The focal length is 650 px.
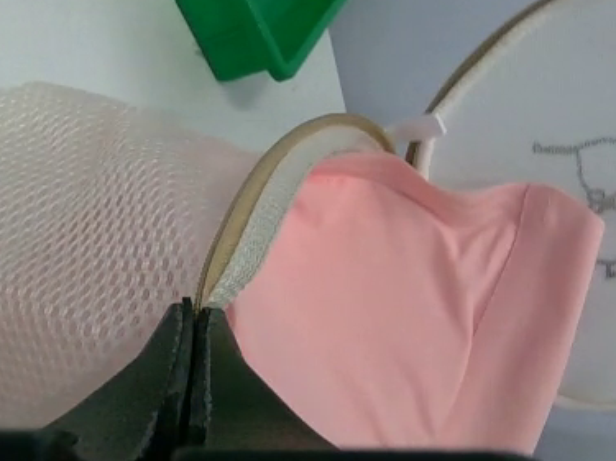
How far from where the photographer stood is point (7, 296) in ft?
0.550

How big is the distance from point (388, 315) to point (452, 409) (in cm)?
3.6

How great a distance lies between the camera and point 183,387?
0.309ft

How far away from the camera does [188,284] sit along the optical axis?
154mm

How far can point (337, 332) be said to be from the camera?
0.186 metres

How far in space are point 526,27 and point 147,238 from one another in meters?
0.133

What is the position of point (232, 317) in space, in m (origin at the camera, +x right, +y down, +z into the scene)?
(-0.018, 0.021, 0.151)

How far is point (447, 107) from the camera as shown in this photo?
21.9cm

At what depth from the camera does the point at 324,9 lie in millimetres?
593

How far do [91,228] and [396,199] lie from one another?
0.093 meters

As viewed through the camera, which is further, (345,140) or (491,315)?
(491,315)

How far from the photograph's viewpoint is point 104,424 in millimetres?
78

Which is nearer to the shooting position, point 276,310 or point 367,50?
point 276,310

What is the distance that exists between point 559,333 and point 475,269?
0.103 ft

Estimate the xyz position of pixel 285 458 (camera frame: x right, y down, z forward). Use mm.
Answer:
(-1, 12, 33)

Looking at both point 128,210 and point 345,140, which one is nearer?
point 128,210

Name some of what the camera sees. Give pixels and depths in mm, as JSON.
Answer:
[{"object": "laundry bag", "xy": [15, 255], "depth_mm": 171}]

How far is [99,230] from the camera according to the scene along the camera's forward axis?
0.169 meters
